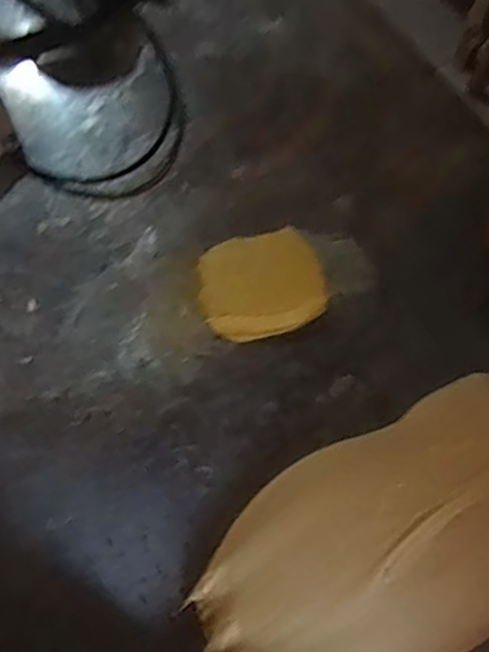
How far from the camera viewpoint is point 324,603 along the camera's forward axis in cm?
42.7

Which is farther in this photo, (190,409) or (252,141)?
(252,141)

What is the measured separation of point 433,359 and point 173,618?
0.29m

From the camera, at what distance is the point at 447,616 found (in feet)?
1.42

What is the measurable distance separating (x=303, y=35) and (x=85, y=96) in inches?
8.86

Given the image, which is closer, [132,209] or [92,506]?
[92,506]

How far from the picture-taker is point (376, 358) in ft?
1.75

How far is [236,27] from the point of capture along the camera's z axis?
66.5 cm

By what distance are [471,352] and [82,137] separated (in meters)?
0.42

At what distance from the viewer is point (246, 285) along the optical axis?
54.2 centimetres

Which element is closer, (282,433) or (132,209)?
(282,433)

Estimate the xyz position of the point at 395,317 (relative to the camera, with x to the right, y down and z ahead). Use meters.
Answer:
(0.133, -0.008, 0.551)

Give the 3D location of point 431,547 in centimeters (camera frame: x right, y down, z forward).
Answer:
(13.2, 15.6, 44.3)

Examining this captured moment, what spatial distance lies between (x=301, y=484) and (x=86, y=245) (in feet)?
0.91

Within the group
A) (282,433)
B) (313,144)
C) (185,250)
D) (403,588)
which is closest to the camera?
(403,588)

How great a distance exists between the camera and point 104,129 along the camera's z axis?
0.62m

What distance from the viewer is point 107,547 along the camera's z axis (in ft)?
1.51

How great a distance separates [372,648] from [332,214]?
0.37m

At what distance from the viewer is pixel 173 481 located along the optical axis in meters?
0.48

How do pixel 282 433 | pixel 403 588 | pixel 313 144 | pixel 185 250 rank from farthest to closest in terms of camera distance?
pixel 313 144 > pixel 185 250 > pixel 282 433 > pixel 403 588

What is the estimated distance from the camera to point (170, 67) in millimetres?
636

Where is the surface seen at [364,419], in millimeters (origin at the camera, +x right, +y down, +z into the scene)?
(98, 76, 512)

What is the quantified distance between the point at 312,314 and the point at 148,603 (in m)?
0.26
